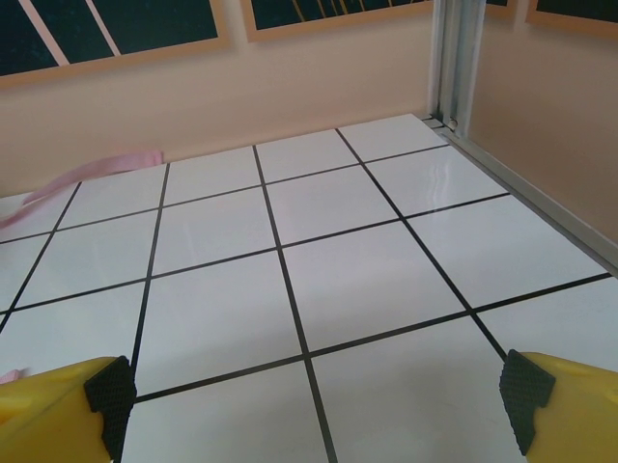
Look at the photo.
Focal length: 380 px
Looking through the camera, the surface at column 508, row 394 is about 9.1 centimetres away.
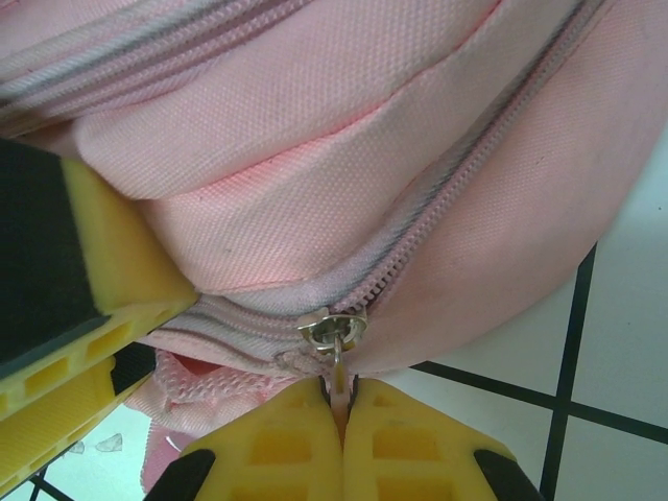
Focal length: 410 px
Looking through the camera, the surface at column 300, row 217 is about 7.6 centimetres away.
